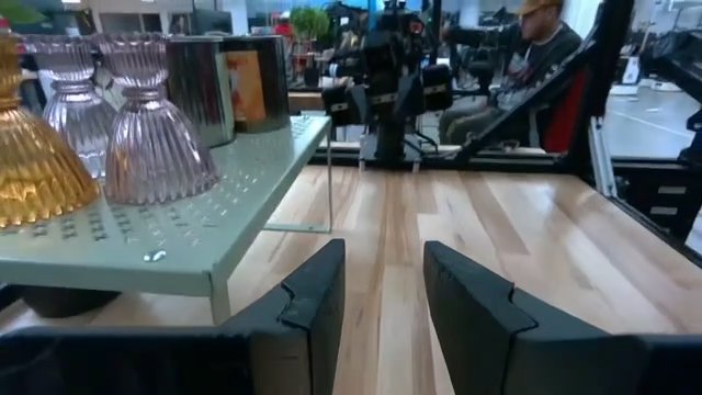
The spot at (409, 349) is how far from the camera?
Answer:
30.2 centimetres
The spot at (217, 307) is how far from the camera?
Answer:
15.7 centimetres
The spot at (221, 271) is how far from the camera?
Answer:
15.4 centimetres
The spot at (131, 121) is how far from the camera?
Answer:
20.4 centimetres
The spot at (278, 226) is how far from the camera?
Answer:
50.5 centimetres
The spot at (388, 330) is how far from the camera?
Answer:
32.1 centimetres
